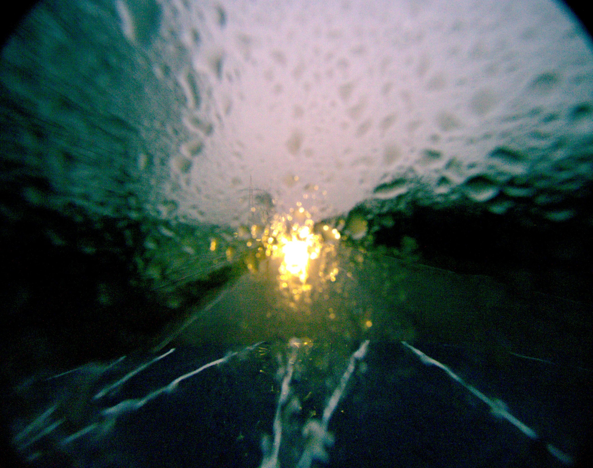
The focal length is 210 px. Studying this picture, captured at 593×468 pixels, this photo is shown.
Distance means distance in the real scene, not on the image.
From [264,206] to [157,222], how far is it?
2721 cm

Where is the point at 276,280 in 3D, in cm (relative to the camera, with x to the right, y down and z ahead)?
(-78, 164, 776)

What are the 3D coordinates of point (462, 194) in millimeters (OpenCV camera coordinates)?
(10783, -2741, 13584)

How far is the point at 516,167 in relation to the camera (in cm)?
988

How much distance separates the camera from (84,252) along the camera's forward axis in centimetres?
473

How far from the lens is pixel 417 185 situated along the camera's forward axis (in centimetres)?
2731

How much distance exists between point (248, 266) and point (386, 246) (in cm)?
1758

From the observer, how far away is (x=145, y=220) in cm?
693

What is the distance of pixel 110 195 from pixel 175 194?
7.01ft

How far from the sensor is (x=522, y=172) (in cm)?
949

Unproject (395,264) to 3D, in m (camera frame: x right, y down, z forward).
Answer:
(5.15, 1.45, 10.93)

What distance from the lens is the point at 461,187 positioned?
518 inches

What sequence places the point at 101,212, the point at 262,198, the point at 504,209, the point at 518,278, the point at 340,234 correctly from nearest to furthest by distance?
the point at 101,212 → the point at 518,278 → the point at 504,209 → the point at 262,198 → the point at 340,234

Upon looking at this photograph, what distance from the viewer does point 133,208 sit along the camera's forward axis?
6415mm

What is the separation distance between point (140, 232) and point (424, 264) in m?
12.0

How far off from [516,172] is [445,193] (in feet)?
17.3

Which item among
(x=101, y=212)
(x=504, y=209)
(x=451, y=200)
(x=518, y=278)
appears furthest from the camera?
(x=451, y=200)

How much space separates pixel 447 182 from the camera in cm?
1510

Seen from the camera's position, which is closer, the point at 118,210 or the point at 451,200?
the point at 118,210

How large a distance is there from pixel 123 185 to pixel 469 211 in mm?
16376

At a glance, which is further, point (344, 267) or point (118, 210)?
point (344, 267)

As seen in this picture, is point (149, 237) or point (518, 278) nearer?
point (149, 237)

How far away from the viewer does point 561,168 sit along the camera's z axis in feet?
30.4
